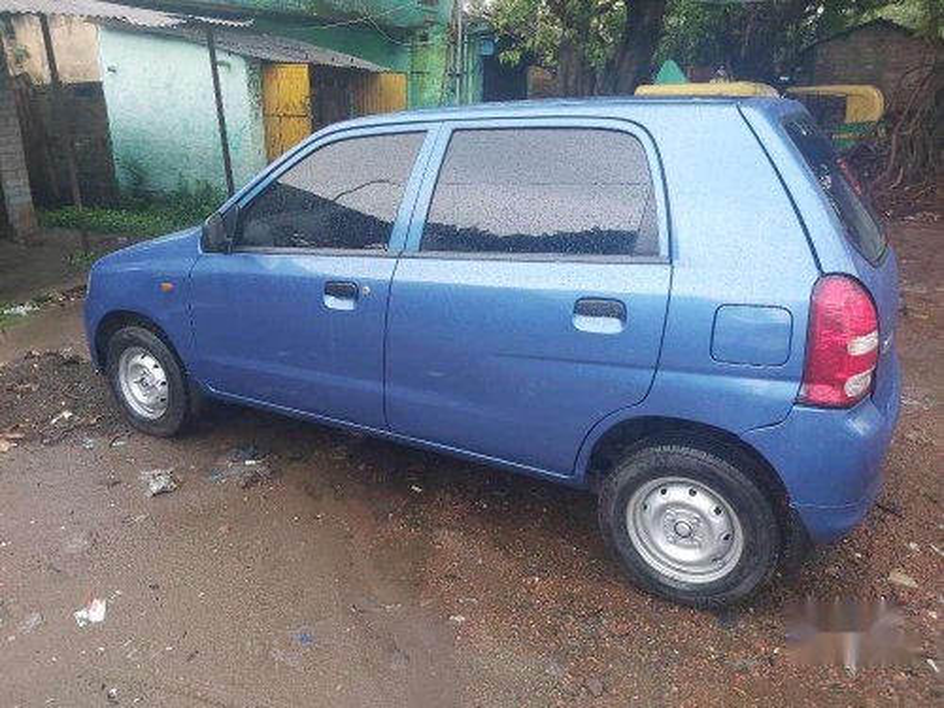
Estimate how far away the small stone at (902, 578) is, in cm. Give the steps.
Opposite edges: (887, 578), (918, 585)
Real size ≈ 12.4 cm
Size in pixels = √((918 - 887)² + (585 - 578)²) = 32 px
Focal length ≈ 760 px
Depth = focal length · real size / size in pixels = 760 · 12.4 / 32 = 294.5 cm
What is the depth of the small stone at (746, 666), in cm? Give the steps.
Opposite edges: (731, 665), (758, 665)
Real size ≈ 9.0 cm
Size in pixels = 758 - 731 = 27 px
Depth = focal length · real size / size in pixels = 760 · 9.0 / 27 = 253.3 cm
